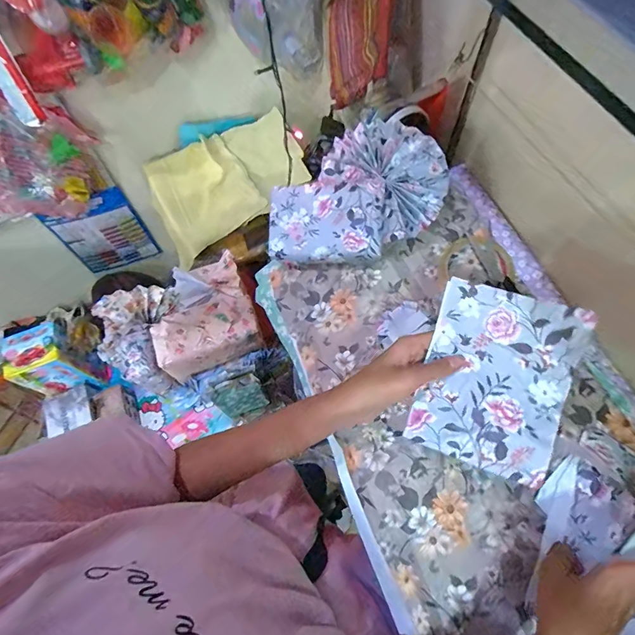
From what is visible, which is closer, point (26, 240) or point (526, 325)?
point (526, 325)

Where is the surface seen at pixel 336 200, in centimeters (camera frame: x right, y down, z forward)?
(2.5, -15.4, 51.5)

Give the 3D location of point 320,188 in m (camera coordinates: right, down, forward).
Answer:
(0.004, -0.173, 0.524)

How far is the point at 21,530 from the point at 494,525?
1.343 feet

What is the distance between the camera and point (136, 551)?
0.246 meters

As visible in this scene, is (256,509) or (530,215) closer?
(256,509)

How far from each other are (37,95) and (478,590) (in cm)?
105.9

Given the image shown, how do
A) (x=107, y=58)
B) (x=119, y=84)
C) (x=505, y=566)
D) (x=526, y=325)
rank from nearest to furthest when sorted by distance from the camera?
(x=526, y=325) → (x=505, y=566) → (x=107, y=58) → (x=119, y=84)

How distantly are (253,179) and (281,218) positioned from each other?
1.881ft

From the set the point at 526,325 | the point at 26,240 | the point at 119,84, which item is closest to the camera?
the point at 526,325

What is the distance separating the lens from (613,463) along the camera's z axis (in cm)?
40.6

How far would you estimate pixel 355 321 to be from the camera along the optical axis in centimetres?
51.1

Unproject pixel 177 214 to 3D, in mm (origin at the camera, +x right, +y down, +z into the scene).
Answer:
(-360, -264, 1005)

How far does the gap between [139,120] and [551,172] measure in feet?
2.967

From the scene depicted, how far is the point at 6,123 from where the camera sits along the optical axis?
840 millimetres

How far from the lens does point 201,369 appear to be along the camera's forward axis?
2.785 ft

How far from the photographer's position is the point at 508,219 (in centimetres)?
55.3

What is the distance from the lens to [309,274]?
1.820 feet

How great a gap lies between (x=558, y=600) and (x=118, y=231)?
1337 millimetres

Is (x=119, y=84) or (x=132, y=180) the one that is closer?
(x=119, y=84)

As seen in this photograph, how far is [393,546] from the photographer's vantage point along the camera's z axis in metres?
0.424

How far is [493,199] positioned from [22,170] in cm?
105.2

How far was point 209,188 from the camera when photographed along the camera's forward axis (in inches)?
41.23
